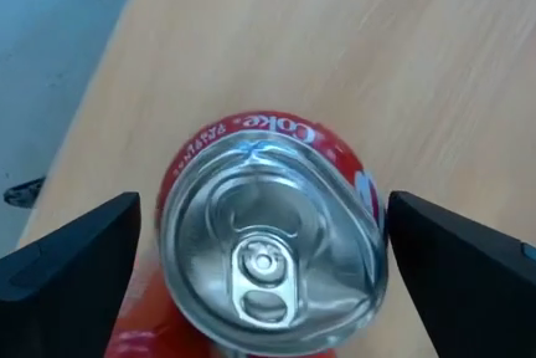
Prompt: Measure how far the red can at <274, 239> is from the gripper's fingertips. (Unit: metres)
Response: 0.012 metres.

